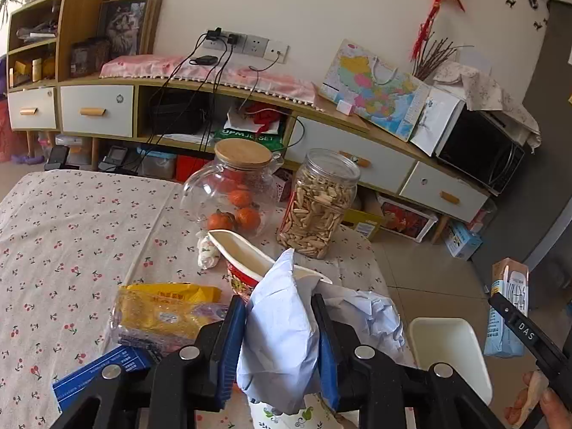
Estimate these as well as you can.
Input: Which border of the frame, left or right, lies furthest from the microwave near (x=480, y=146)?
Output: left
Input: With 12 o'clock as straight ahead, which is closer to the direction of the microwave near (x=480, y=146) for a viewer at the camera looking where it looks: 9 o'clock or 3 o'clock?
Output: 3 o'clock
